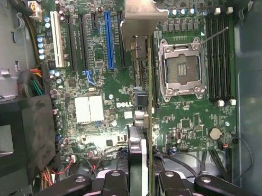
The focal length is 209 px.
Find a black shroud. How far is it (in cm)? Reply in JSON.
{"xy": [7, 134], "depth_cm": 21.7}
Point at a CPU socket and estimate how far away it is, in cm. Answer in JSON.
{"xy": [182, 68], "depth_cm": 34.5}
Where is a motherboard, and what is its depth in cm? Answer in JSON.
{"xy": [92, 86], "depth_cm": 34.3}
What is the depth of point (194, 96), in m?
0.352
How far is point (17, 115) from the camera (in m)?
0.224
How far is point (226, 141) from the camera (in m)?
0.362
